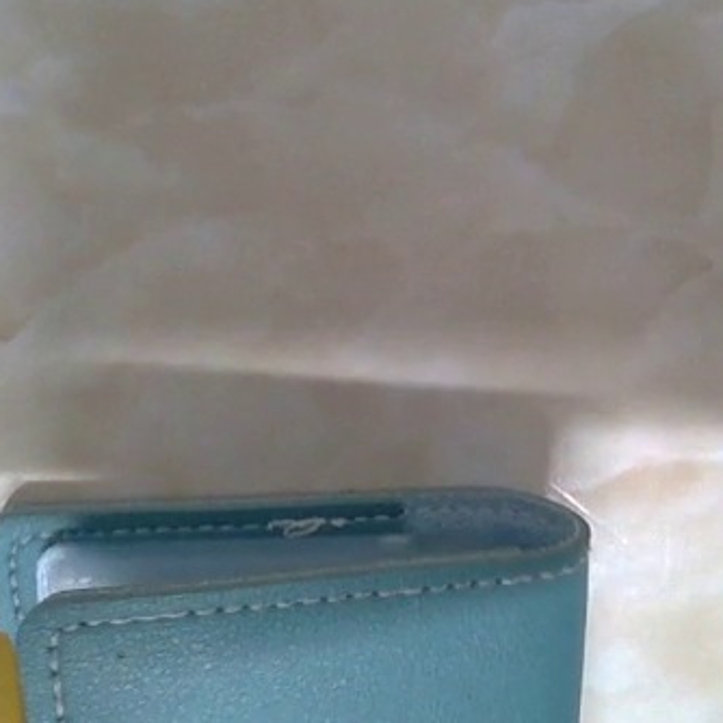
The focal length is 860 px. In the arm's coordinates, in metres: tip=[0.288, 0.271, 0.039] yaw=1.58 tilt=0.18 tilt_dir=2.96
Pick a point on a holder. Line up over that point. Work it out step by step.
Holder: pixel (301, 691)
Where the gripper would land: (408, 610)
Gap right in the image ≈ -0.013 m
Gap up in the image ≈ -0.010 m
Image right, in the arm's axes = (cos(yaw), sin(yaw)) = (cos(1.58), sin(1.58)) = (-0.009, 1.000)
Image up, in the arm's axes = (-sin(yaw), cos(yaw)) = (-1.000, -0.009)
Move = gap right × image right + gap up × image up = -0.013 × (-0.009, 1.000) + (-0.010) × (-1.000, -0.009) = (0.010, -0.013) m
Goal = tip + move = (0.288, 0.271) + (0.010, -0.013) = (0.298, 0.258) m
Length of the move = √(0.010² + (-0.013)²) = 0.016 m
Lined up to begin with (within 0.02 m)? 0.016 < 0.02, so yes
